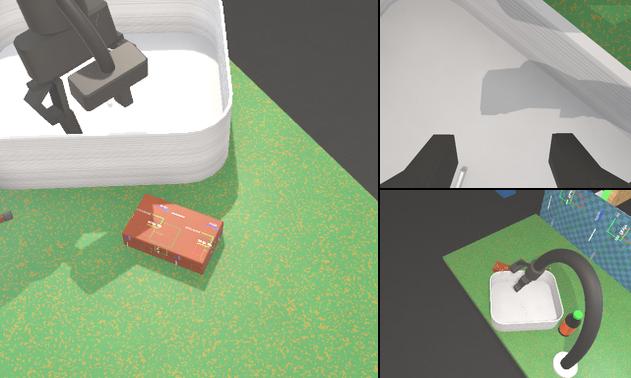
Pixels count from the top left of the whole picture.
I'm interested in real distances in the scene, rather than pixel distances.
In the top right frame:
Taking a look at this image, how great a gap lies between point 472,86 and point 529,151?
74mm

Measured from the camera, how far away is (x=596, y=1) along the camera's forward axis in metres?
0.116

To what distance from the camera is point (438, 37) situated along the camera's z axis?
12.2 cm

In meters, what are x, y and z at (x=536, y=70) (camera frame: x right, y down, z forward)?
(0.025, -0.019, 0.121)

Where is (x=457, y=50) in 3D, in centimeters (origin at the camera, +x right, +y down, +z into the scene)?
(-3.9, -3.6, 12.2)

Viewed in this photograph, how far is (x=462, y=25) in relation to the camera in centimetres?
12.0

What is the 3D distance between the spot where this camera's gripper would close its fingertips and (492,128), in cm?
4.5

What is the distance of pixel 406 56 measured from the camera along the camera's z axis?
4.92 inches

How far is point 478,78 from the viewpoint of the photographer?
0.124m

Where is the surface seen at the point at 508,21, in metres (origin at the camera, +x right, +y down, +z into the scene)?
(0.001, -0.033, 0.068)

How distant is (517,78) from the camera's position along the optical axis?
123 mm

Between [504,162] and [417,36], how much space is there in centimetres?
12.9

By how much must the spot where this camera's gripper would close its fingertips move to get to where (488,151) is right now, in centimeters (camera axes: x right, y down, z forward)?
(-1.4, 1.9, 4.6)

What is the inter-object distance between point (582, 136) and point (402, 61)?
0.164 metres

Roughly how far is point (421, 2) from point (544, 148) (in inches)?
6.13

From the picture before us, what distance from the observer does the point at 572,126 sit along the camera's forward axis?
0.126 metres

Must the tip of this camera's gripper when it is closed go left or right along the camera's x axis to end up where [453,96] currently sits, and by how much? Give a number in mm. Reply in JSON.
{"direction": "left", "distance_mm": 43}

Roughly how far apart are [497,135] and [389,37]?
121 millimetres

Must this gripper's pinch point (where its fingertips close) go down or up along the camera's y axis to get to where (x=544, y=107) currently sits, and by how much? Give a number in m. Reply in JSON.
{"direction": "up", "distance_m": 0.020}

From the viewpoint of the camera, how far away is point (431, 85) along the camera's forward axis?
0.417ft

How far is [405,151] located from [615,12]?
0.211 m

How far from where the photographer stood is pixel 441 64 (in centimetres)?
12.5
